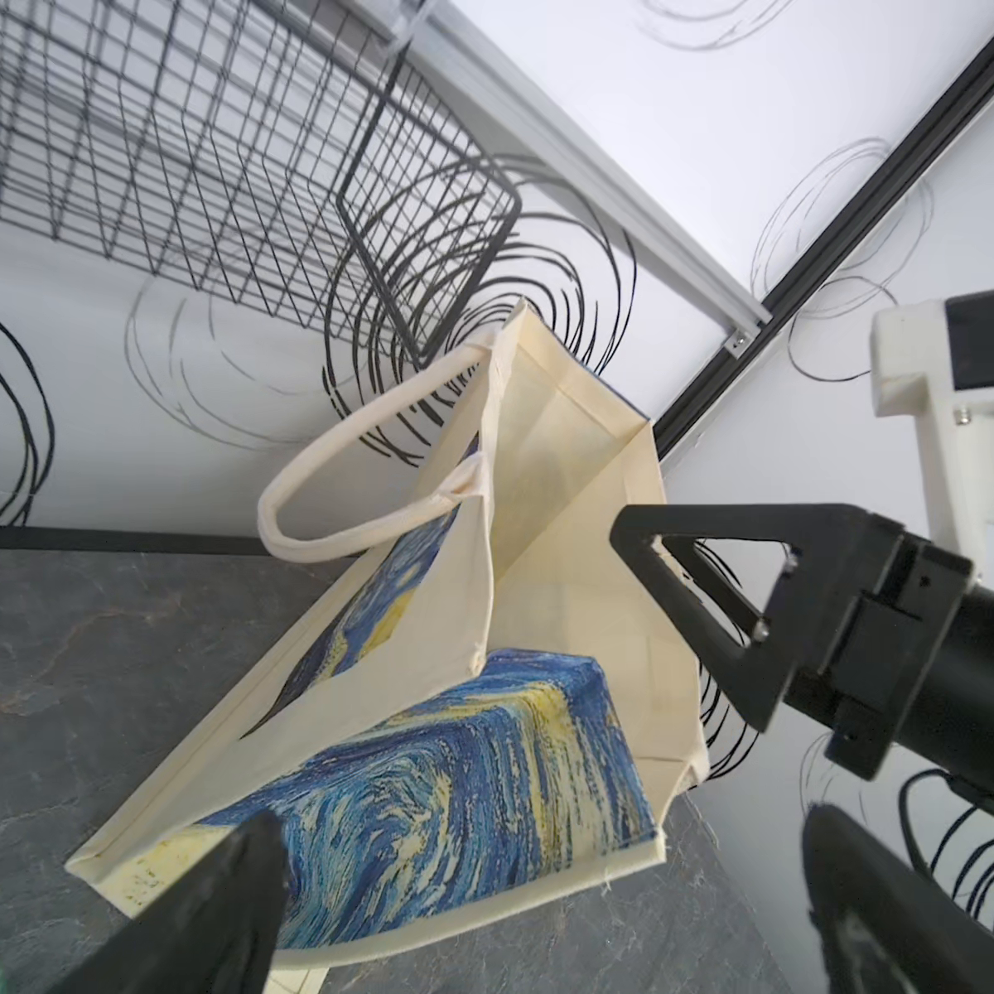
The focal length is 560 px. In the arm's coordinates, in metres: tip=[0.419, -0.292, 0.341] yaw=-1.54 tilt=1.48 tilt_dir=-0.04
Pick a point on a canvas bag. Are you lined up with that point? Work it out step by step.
Canvas bag: pixel (489, 571)
Spot straight below the gripper: below the image
Offset right in the image: about 0.009 m
Offset up in the image: about 0.113 m
Image right, in the arm's axes = (cos(yaw), sin(yaw)) = (cos(-1.54), sin(-1.54)) = (0.031, -1.000)
Image up, in the arm's axes = (-sin(yaw), cos(yaw)) = (1.000, 0.031)
Move = offset right * image right + offset up * image up = 0.009 * (0.031, -1.000) + 0.113 * (1.000, 0.031) = (0.113, -0.005) m
New position = tip + move = (0.419, -0.292) + (0.113, -0.005) = (0.532, -0.297) m
Distance to move = sqrt(0.113^2 + (-0.005)^2) = 0.113 m
Lined up (within 0.02 m)? 0.113 >= 0.02, so no
